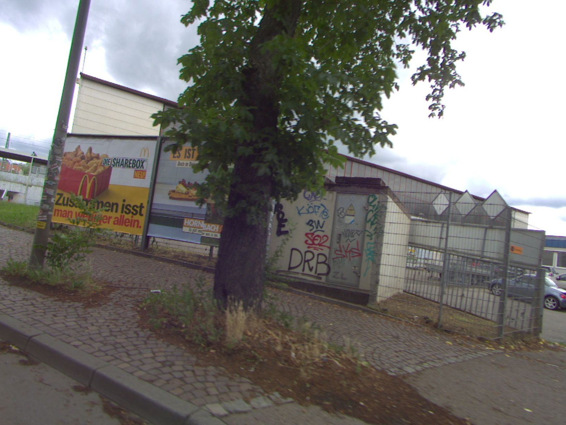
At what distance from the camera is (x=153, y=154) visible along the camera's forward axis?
9846 millimetres

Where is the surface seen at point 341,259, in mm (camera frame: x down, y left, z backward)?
(1046, -1351, -7971)

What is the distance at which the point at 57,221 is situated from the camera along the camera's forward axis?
35.4 feet

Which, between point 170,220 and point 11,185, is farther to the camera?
point 11,185

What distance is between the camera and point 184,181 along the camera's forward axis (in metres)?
9.23

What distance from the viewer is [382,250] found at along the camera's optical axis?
24.6 ft

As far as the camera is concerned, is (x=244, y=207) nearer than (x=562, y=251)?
Yes

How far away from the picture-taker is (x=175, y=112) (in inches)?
136

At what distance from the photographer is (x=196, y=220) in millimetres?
8896

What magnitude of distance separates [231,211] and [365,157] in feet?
5.55

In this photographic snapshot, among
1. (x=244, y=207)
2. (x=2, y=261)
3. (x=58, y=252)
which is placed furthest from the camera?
(x=2, y=261)

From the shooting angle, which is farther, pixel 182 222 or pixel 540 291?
pixel 182 222

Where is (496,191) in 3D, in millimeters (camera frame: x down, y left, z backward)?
(-505, -5465, -8690)

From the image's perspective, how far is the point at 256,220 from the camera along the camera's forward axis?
3.83m

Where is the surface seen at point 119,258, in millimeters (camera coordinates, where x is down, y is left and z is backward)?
(1074, 3935, -8587)

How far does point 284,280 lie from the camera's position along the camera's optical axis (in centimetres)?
776

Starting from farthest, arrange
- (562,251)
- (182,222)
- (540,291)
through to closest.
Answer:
(562,251)
(182,222)
(540,291)

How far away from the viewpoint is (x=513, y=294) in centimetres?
619

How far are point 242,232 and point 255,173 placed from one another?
665mm

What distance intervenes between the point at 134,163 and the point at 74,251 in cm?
485

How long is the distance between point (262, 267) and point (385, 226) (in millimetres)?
4184

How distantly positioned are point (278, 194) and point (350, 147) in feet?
3.74

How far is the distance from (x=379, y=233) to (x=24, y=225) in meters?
11.4
